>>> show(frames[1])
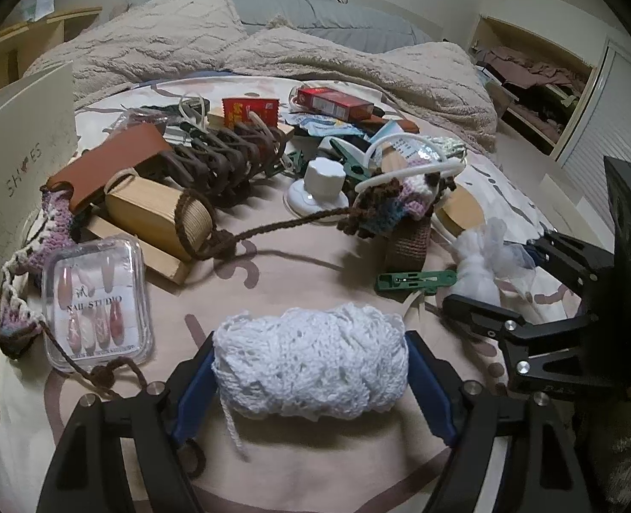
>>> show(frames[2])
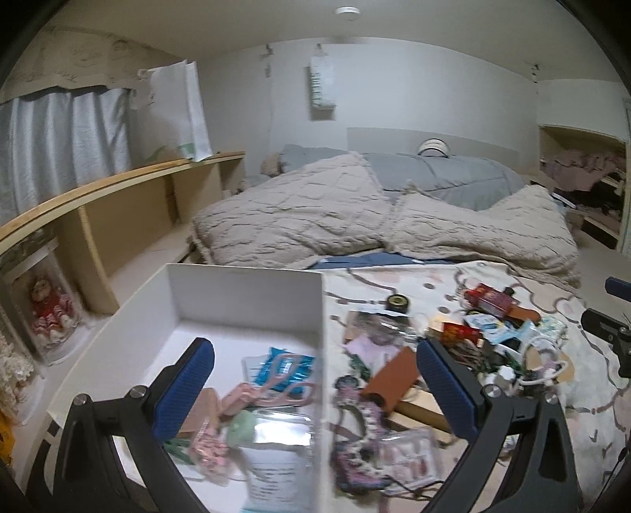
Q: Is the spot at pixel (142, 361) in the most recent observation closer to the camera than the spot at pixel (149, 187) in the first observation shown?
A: no
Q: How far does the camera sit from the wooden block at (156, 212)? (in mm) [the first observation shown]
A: 129
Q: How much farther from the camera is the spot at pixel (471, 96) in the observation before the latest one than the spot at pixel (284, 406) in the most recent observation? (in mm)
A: 174
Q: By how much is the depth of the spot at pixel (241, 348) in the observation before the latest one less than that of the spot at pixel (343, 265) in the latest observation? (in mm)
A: 518
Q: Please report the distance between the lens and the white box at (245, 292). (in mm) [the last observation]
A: 361
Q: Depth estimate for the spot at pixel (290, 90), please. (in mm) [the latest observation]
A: 993
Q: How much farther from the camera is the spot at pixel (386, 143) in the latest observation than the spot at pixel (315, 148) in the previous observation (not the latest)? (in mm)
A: 866
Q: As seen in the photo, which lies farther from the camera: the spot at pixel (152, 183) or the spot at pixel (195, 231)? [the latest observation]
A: spot at pixel (152, 183)
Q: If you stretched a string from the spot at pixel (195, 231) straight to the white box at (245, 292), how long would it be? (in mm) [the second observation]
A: 422
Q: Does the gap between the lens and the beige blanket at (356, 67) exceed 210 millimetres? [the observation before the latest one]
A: yes
